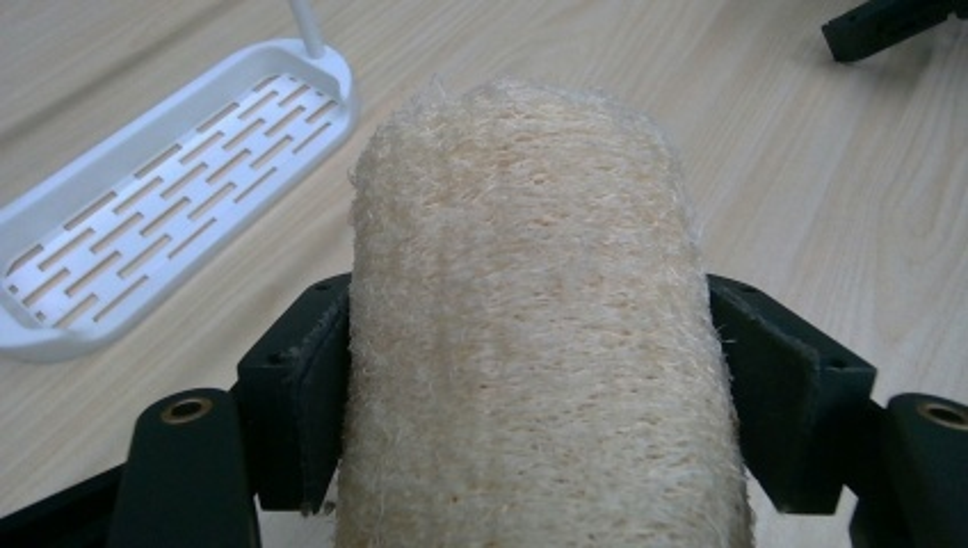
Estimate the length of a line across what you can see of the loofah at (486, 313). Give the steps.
True span: about 5.5 cm
Opposite edges: (352, 313), (708, 313)
Span in the image = 708 - 352 = 356 px
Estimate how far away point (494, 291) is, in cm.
6.5
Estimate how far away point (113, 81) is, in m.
0.237
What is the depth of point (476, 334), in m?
0.063
